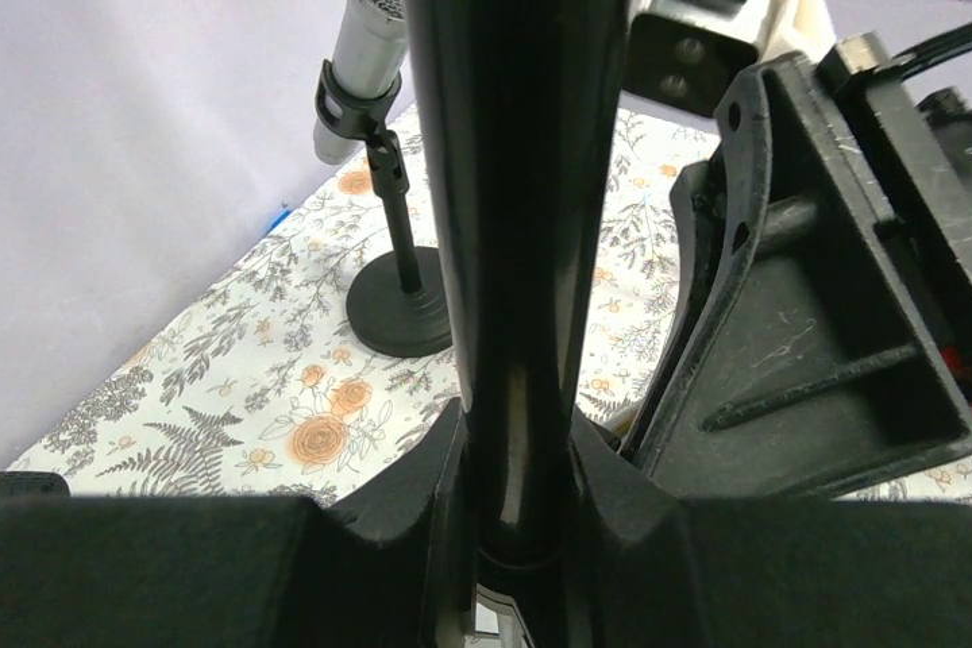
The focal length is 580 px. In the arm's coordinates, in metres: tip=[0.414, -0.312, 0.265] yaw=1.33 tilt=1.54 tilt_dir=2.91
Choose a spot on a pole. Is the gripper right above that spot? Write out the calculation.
Pole: at (519, 203)
Where the gripper would land: (523, 623)
Gap right in the image ≈ 0.001 m
Gap up in the image ≈ -0.029 m (measured parallel to the ground, though from here the point appears above the landing spot)
Image right, in the arm's axes = (cos(yaw), sin(yaw)) = (cos(1.33), sin(1.33)) = (0.238, 0.971)
Image up, in the arm's axes = (-sin(yaw), cos(yaw)) = (-0.971, 0.238)
Move = gap right * image right + gap up * image up = 0.001 * (0.238, 0.971) + (-0.029) * (-0.971, 0.238) = (0.028, -0.006) m
Target = tip + move = (0.414, -0.312) + (0.028, -0.006) = (0.442, -0.318) m
Length of the move = sqrt(0.028^2 + (-0.006)^2) = 0.029 m
Lined up (within 0.02 m)? 0.029 >= 0.02, so no
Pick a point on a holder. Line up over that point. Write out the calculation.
Holder: at (398, 304)
Where the gripper would land: (523, 623)
Gap right in the image ≈ -0.105 m
Gap up in the image ≈ 0.233 m
Image right, in the arm's axes = (cos(yaw), sin(yaw)) = (cos(1.33), sin(1.33)) = (0.238, 0.971)
Image up, in the arm's axes = (-sin(yaw), cos(yaw)) = (-0.971, 0.238)
Move = gap right * image right + gap up * image up = -0.105 * (0.238, 0.971) + 0.233 * (-0.971, 0.238) = (-0.251, -0.047) m
Target = tip + move = (0.414, -0.312) + (-0.251, -0.047) = (0.163, -0.359) m
Length of the move = sqrt((-0.251)^2 + (-0.047)^2) = 0.255 m
Lined up already (within 0.02 m)? 0.255 >= 0.02, so no
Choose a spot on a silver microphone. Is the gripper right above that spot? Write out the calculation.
Silver microphone: at (365, 47)
Where the gripper would land: (523, 623)
Gap right in the image ≈ -0.079 m
Gap up in the image ≈ 0.204 m
Image right, in the arm's axes = (cos(yaw), sin(yaw)) = (cos(1.33), sin(1.33)) = (0.238, 0.971)
Image up, in the arm's axes = (-sin(yaw), cos(yaw)) = (-0.971, 0.238)
Move = gap right * image right + gap up * image up = -0.079 * (0.238, 0.971) + 0.204 * (-0.971, 0.238) = (-0.217, -0.028) m
Target = tip + move = (0.414, -0.312) + (-0.217, -0.028) = (0.197, -0.340) m
Length of the move = sqrt((-0.217)^2 + (-0.028)^2) = 0.219 m
Lined up (within 0.02 m)? 0.219 >= 0.02, so no
